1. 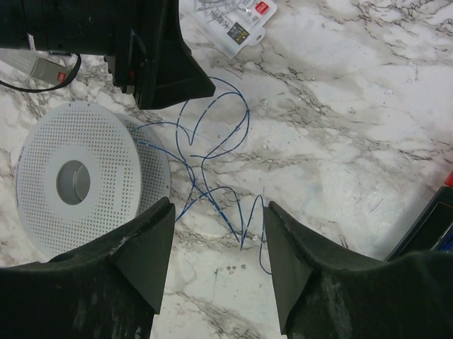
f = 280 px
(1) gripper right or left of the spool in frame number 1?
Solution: right
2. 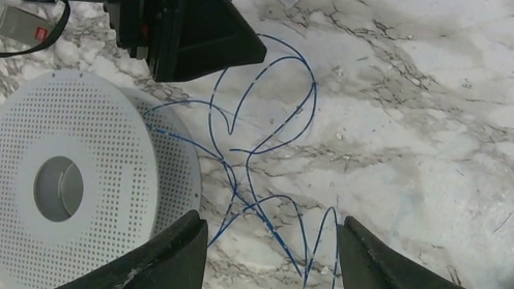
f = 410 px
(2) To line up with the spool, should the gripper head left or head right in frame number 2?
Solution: left
